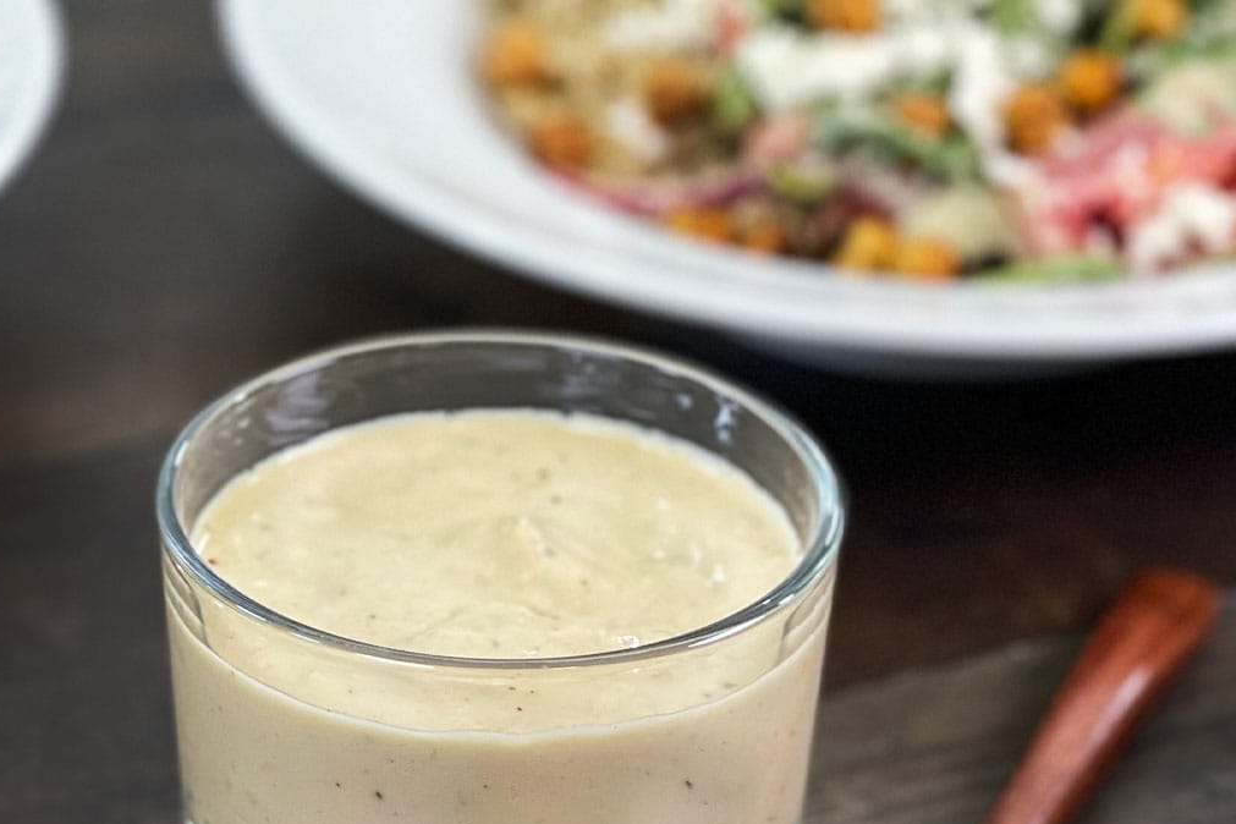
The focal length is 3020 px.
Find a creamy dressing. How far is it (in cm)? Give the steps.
Position in the image: (496, 740)
Opposite edges: (174, 681), (813, 687)
Size in pixels = √((813 - 174)² + (687 - 681)²) = 639 px
Physical size ≈ 7.5 cm
Depth = focal length × physical size / size in pixels = 3020 × 7.5 / 639 = 35.4 cm
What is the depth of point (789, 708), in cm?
36.1
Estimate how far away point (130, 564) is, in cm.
45.9
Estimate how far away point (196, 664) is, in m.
0.36
